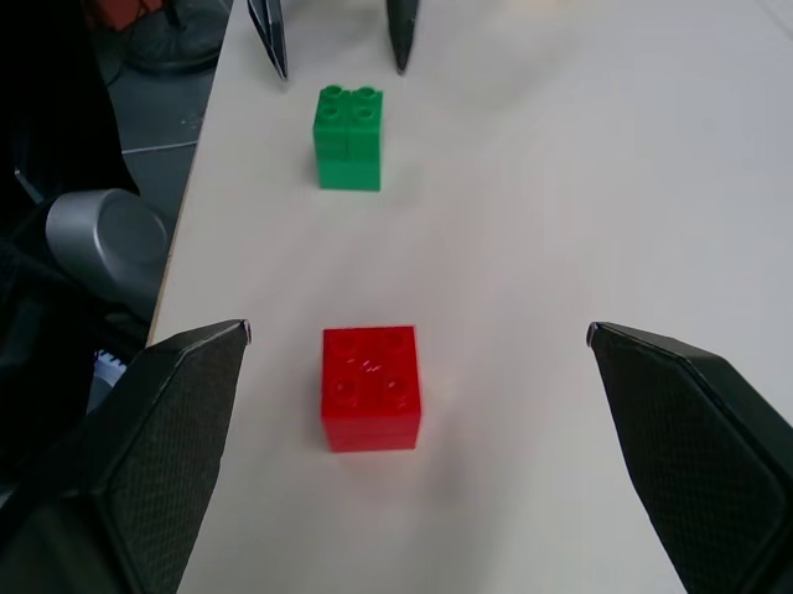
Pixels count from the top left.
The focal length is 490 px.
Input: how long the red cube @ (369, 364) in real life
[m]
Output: 0.042
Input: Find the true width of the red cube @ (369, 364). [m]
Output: 0.029
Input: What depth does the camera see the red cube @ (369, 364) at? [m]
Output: 0.151
